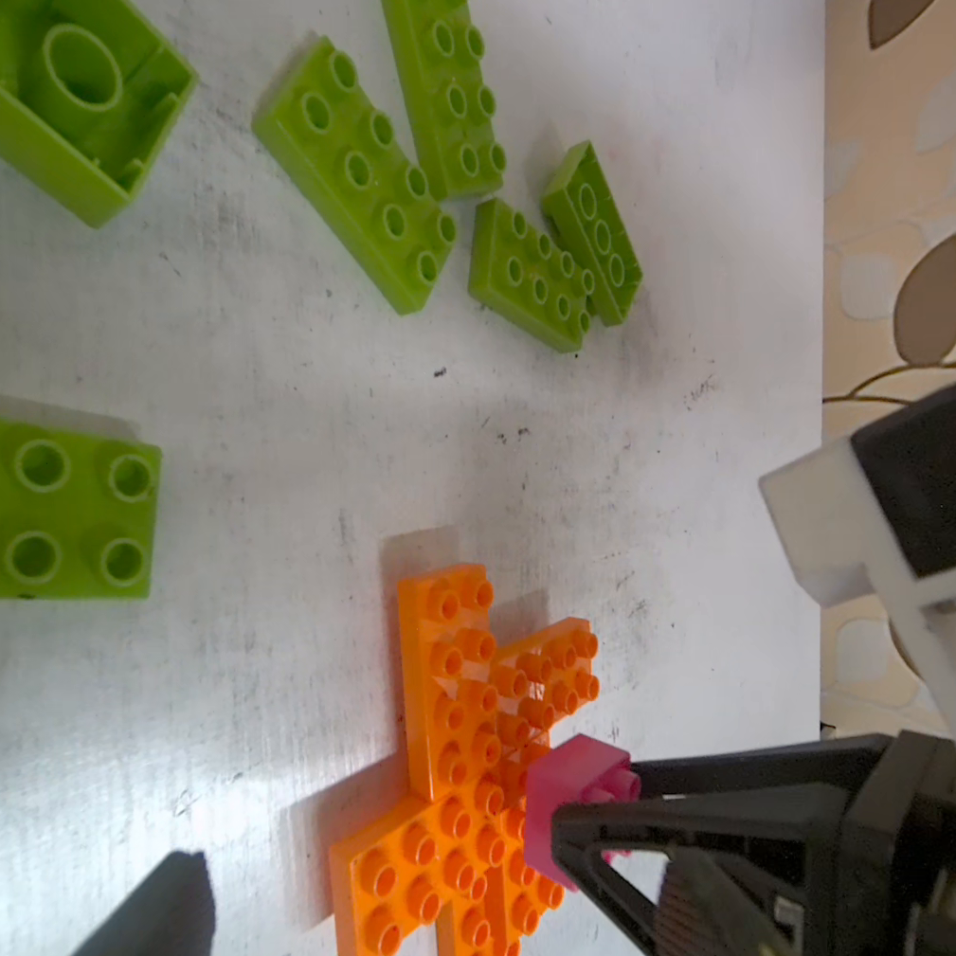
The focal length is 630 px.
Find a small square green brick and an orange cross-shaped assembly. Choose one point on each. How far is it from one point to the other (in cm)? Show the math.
Small square green brick: at (64, 79), depth: about 11.6 cm
Orange cross-shaped assembly: at (437, 864), depth: about 19.4 cm
Gap in the image plane: about 18.6 cm
Depth gap = 19.4 - 11.6 = 7.8 cm
Total distance = sqrt(gap in the image plane^2 + depth gap^2) = sqrt(18.6^2 + 7.8^2) = 20.2 cm
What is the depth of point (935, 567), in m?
0.134
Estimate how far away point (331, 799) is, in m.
0.184
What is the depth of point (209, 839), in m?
0.157
